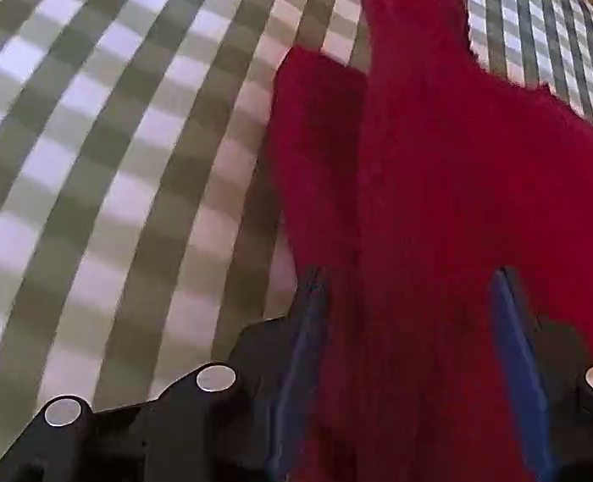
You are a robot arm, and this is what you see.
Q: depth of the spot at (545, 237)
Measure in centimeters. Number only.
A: 19.2
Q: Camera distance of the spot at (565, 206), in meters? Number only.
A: 0.205
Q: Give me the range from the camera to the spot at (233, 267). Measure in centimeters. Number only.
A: 15.3
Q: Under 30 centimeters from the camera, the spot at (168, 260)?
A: Yes
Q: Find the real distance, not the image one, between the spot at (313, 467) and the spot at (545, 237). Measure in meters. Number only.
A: 0.128
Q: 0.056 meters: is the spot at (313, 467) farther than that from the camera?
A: Yes
